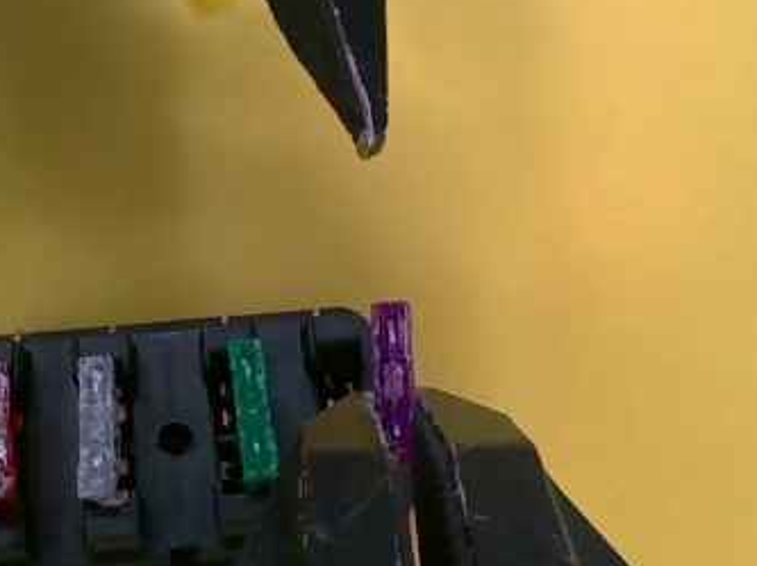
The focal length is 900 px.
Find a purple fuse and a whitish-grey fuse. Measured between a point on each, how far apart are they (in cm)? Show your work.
Purple fuse: pixel (394, 385), depth ≈ 11.1 cm
Whitish-grey fuse: pixel (96, 369), depth ≈ 12.5 cm
Difference in the image plane ≈ 4.1 cm
Depth difference = 12.5 − 11.1 = 1.4 cm
Total distance = √(difference in the image plane² + depth difference²) = √(4.1² + 1.4²) = 4.3 cm
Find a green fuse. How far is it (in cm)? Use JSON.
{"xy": [248, 362], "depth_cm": 12.6}
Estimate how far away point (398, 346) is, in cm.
11.6
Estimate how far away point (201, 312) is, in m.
0.155
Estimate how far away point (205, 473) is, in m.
0.125
